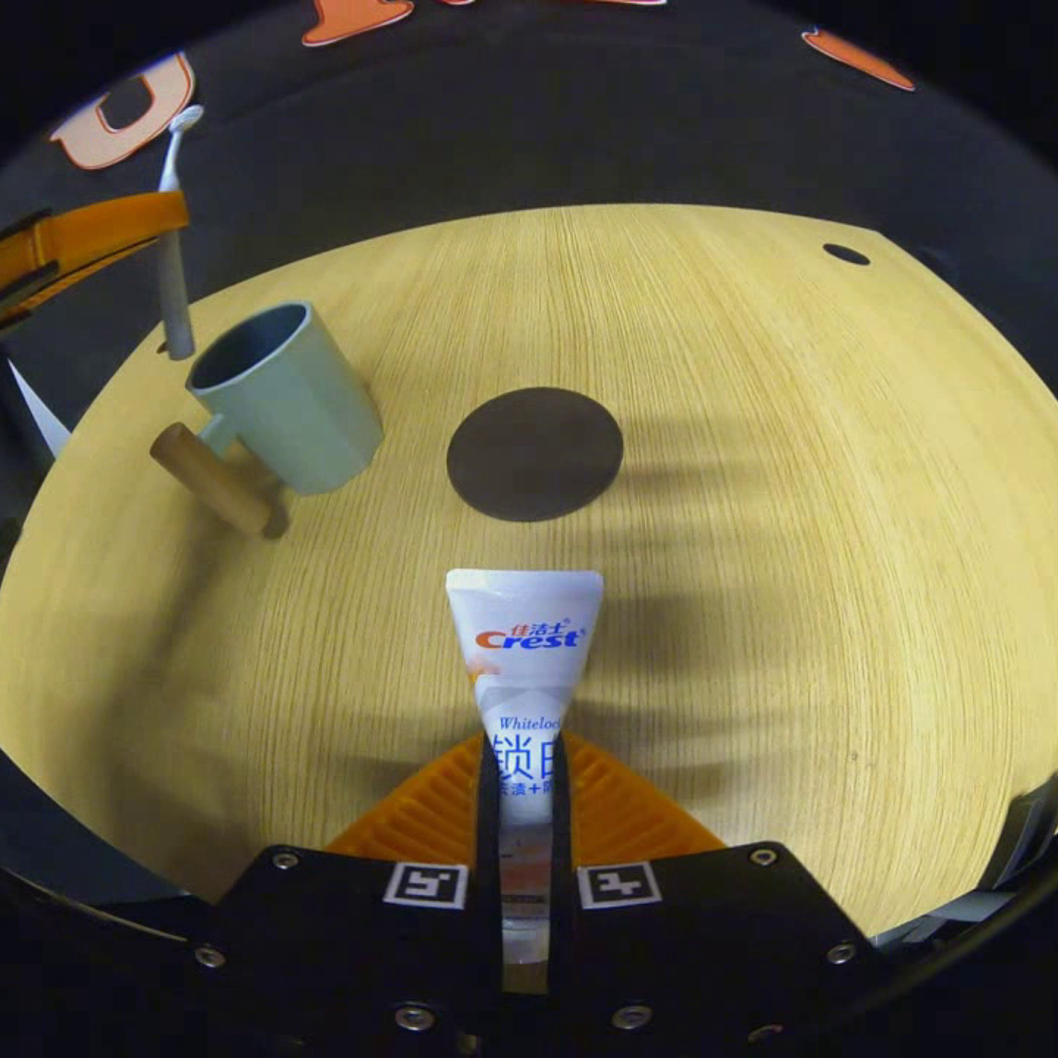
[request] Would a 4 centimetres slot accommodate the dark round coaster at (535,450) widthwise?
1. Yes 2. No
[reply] 2.
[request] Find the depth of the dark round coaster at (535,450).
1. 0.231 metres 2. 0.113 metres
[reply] 1.
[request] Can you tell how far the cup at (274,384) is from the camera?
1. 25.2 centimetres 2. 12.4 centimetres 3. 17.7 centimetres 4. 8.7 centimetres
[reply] 3.
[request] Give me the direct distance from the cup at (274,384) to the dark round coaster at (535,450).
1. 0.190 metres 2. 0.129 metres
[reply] 2.
